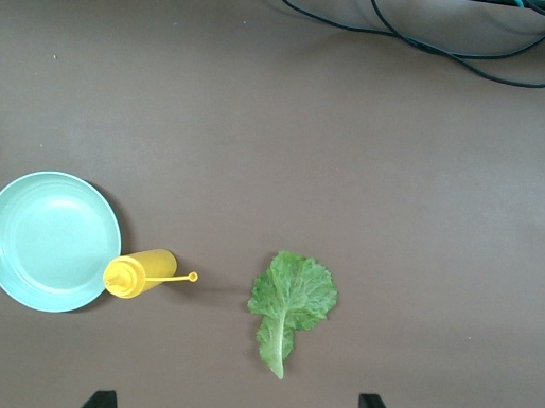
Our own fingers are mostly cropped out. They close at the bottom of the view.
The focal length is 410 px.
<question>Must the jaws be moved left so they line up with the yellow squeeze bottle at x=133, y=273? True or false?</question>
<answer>true</answer>
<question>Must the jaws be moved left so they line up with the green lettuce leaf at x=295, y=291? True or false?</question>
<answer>false</answer>
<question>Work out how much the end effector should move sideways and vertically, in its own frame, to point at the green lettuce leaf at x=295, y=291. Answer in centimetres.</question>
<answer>right by 5.2 cm, then down by 4.1 cm</answer>
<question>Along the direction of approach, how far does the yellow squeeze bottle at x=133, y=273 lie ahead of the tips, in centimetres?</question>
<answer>approx. 28.7 cm</answer>
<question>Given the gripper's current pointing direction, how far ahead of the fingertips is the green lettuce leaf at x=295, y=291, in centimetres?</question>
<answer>approx. 41.1 cm</answer>
